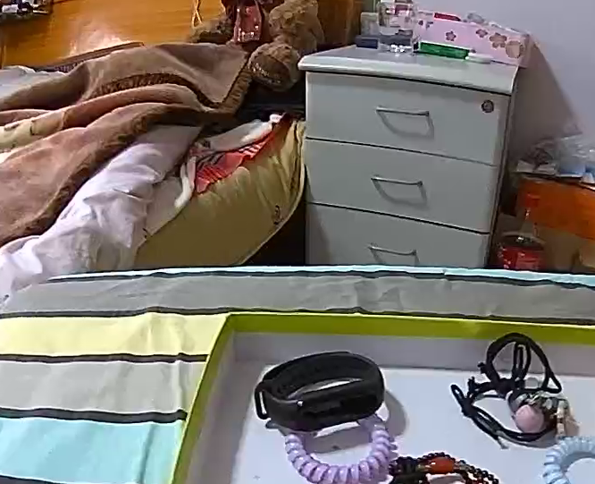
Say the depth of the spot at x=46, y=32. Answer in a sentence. From the lens, the spot at x=46, y=32 is about 1790 mm away.
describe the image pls A shallow green-rimmed box holding a black wristband, coiled hair ties and some beaded and corded jewelry sits on a striped cloth, with a bed, a teddy bear and a white drawer cabinet behind it.
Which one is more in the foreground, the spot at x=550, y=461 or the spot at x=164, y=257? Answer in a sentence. Of the spot at x=550, y=461 and the spot at x=164, y=257, the one in front from the camera's view is the spot at x=550, y=461.
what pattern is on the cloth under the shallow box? Wide colored stripes with thin dark lines
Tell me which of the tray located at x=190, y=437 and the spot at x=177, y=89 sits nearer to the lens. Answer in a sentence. The nearer to the camera, of the tray located at x=190, y=437 and the spot at x=177, y=89, is the tray located at x=190, y=437.
